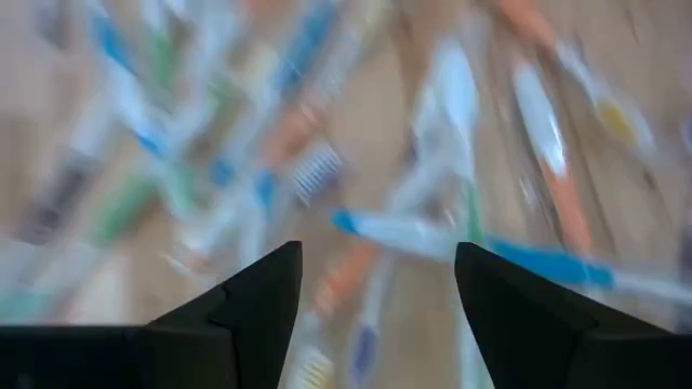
[request] After a 190 mm push forward along its pointing axis, is the end effector still shy of the toothbrush near [621, 118]?
Options: Yes | No
[reply] No
[request] What left/right and up/down correction puts the toothbrush near [621, 118] dead ahead of the jaws?
Options: left 124 mm, then down 32 mm | right 124 mm, then down 32 mm | right 124 mm, then up 32 mm | left 124 mm, then up 32 mm
[reply] right 124 mm, then up 32 mm
